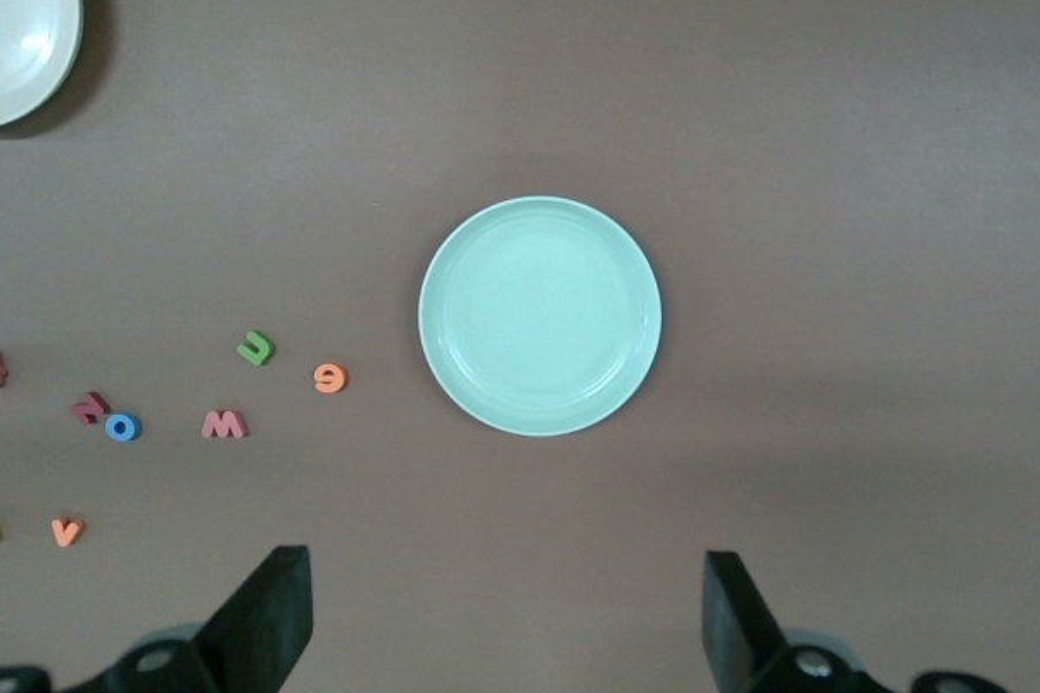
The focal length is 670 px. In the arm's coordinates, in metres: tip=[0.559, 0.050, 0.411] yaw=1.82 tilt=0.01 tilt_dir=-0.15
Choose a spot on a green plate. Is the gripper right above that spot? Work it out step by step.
Green plate: pixel (539, 315)
Going straight down, the gripper lands at: (541, 332)
Gap right in the image ≈ -0.001 m
Gap up in the image ≈ 0.015 m
Image right, in the arm's axes = (cos(yaw), sin(yaw)) = (cos(1.82), sin(1.82)) = (-0.247, 0.969)
Image up, in the arm's axes = (-sin(yaw), cos(yaw)) = (-0.969, -0.247)
Move = gap right × image right + gap up × image up = -0.001 × (-0.247, 0.969) + 0.015 × (-0.969, -0.247) = (-0.014, -0.005) m
New position = tip + move = (0.559, 0.050) + (-0.014, -0.005) = (0.545, 0.045) m
Length of the move = √((-0.014)² + (-0.005)²) = 0.015 m
Lined up (within 0.02 m)? 0.015 < 0.02, so yes
